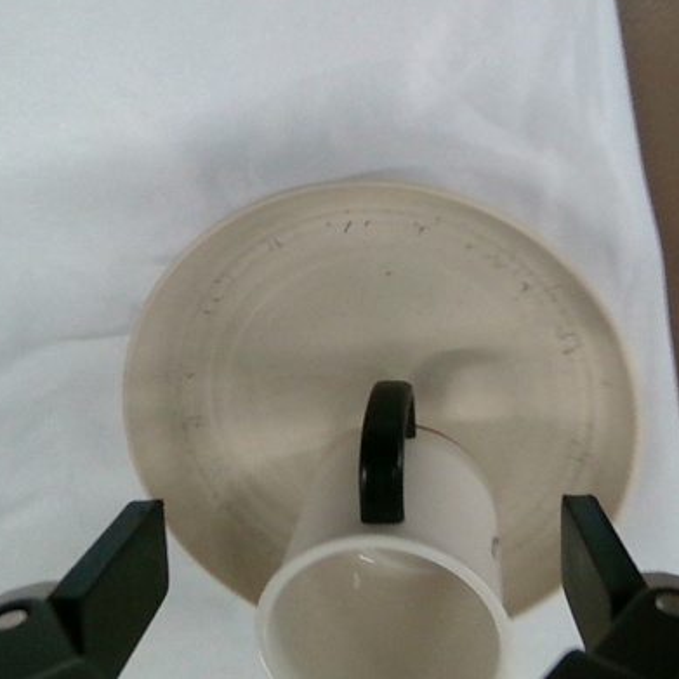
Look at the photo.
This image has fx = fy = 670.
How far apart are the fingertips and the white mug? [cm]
about 18.8 cm
